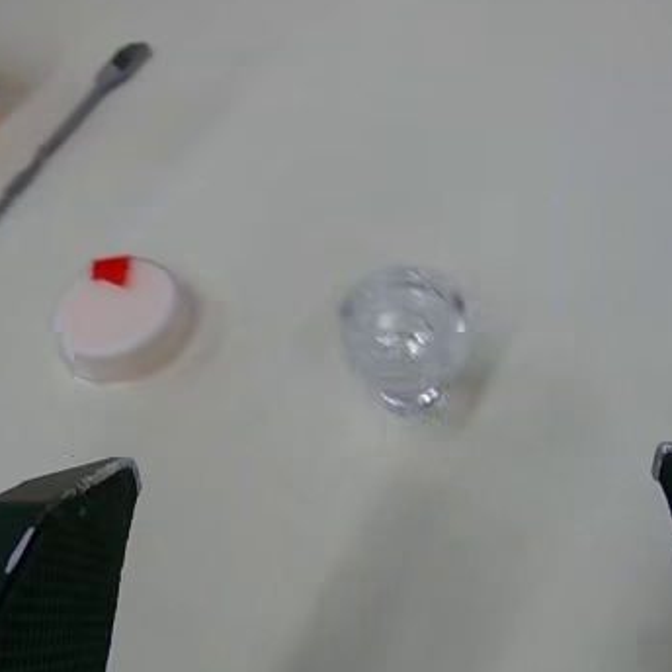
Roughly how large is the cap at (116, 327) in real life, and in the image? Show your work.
Actual span ~ 3.9 cm
Edges: (76, 375), (166, 270)
Span in the image = sqrt((166 - 76)**2 + (375 - 270)**2) = 138 px
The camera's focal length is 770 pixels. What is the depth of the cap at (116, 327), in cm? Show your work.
Depth = focal length * actual span / span in the image = 770 * 3.9 / 138 = 21.8 cm
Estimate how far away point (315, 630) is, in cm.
15.8
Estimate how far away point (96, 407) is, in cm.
20.4
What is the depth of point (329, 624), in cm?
15.9
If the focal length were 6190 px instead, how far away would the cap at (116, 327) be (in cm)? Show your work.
Depth = focal length * actual span / span in the image = 6190 * 3.9 / 138 = 174.9 cm
